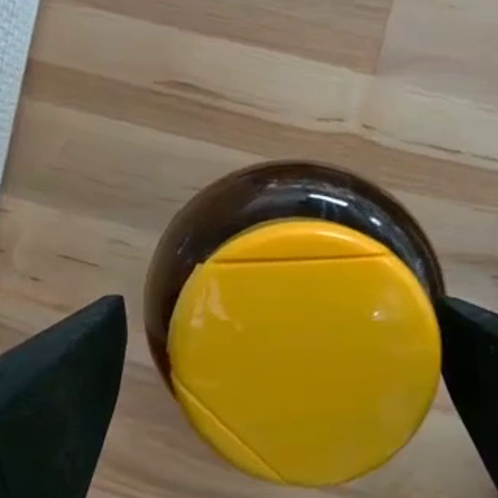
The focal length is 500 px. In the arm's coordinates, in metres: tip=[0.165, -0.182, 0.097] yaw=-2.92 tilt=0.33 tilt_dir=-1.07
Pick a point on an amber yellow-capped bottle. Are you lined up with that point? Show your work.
Amber yellow-capped bottle: pixel (294, 274)
Going straight down, the gripper lands at: (285, 313)
Gap right in the image: about 0.001 m
Gap up in the image: about 0.012 m
Image right, in the arm's axes = (cos(yaw), sin(yaw)) = (cos(-2.92), sin(-2.92)) = (-0.976, -0.220)
Image up, in the arm's axes = (-sin(yaw), cos(yaw)) = (0.220, -0.976)
Move = gap right * image right + gap up * image up = 0.001 * (-0.976, -0.220) + 0.012 * (0.220, -0.976) = (0.002, -0.012) m
New position = tip + move = (0.165, -0.182) + (0.002, -0.012) = (0.167, -0.194) m
Distance to move = sqrt(0.002^2 + (-0.012)^2) = 0.012 m
Lined up (within 0.02 m)? 0.012 < 0.02, so yes
